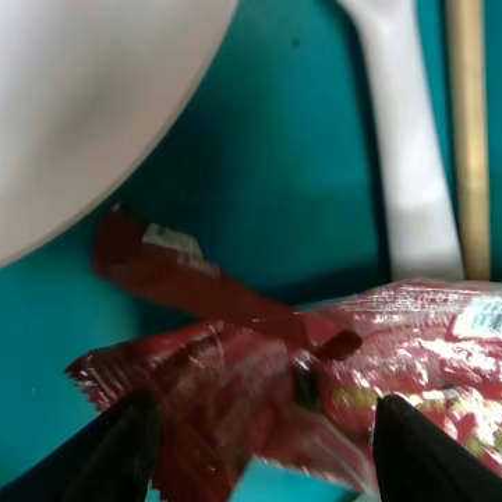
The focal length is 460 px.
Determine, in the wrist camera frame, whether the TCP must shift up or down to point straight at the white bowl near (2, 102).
up
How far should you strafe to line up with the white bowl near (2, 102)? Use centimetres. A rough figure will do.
5 cm left
